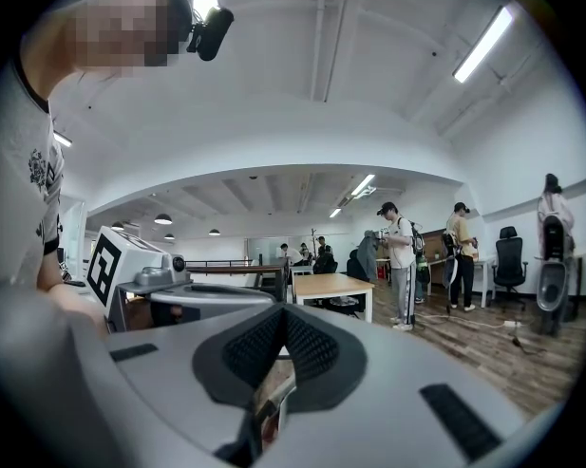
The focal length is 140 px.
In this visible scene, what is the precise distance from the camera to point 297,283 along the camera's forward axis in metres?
1.737

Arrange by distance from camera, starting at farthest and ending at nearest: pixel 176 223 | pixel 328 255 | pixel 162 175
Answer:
pixel 176 223
pixel 328 255
pixel 162 175

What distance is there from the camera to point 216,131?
1548 mm

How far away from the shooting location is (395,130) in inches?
63.07

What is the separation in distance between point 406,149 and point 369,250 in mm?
1536

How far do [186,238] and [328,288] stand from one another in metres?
6.143

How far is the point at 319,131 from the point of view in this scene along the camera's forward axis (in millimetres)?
1549

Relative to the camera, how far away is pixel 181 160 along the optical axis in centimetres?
148.5

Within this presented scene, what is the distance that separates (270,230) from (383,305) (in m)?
4.296

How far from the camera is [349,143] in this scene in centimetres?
152.8

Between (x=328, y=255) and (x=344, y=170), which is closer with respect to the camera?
(x=344, y=170)

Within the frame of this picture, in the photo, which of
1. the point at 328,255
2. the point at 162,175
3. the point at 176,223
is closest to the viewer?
the point at 162,175

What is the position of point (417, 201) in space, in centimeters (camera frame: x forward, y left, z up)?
(289.2, -308.2, 81.2)

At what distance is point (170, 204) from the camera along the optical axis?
424.5cm

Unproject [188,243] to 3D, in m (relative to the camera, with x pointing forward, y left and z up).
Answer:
(5.153, 4.320, -0.379)

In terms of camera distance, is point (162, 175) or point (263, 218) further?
point (263, 218)

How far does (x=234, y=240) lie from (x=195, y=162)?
4.082 metres

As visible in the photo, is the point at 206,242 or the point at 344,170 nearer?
the point at 344,170

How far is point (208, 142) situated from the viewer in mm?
1523

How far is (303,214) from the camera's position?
5.517 meters

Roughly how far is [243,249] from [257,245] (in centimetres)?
56.1

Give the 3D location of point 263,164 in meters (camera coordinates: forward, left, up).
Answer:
(1.471, 0.320, 0.762)

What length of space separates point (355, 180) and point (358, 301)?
11.771 feet
